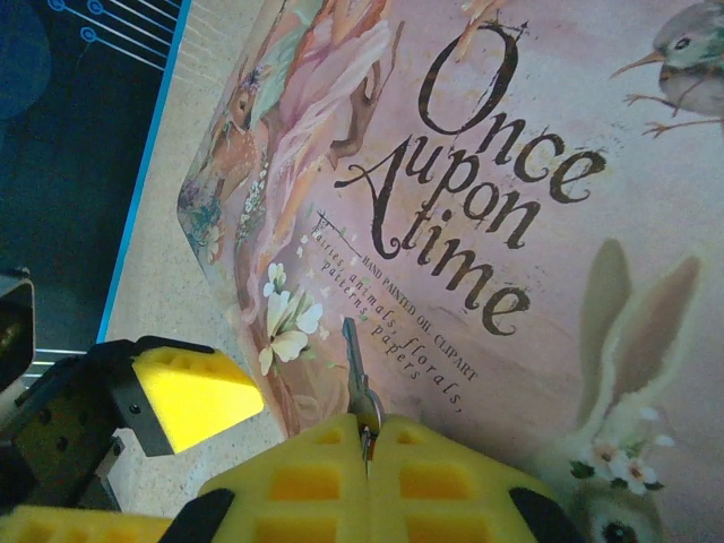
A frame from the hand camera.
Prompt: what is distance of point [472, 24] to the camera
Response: 4.1 inches, roughly.

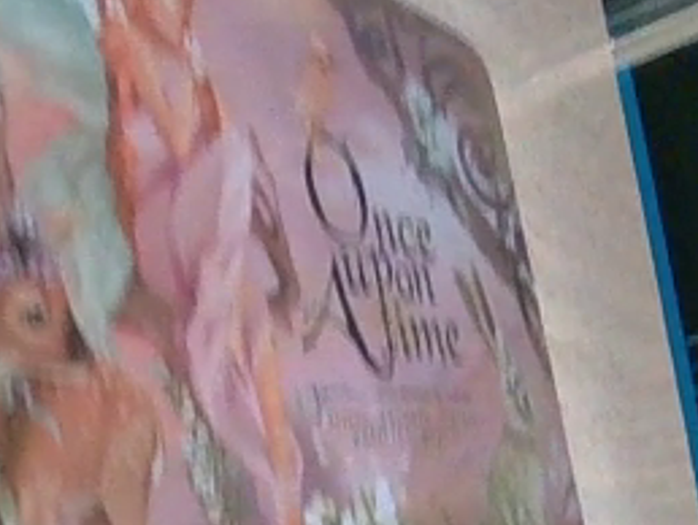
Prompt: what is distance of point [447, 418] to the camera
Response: 10.9 inches, roughly.

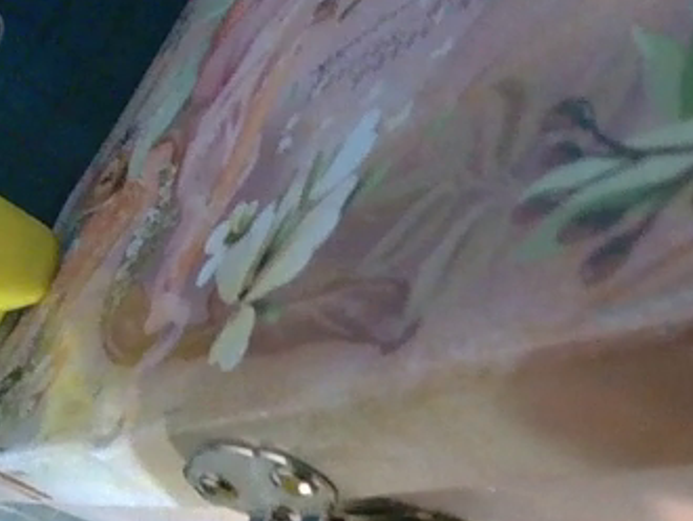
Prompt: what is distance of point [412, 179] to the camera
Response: 3.0 inches, roughly.

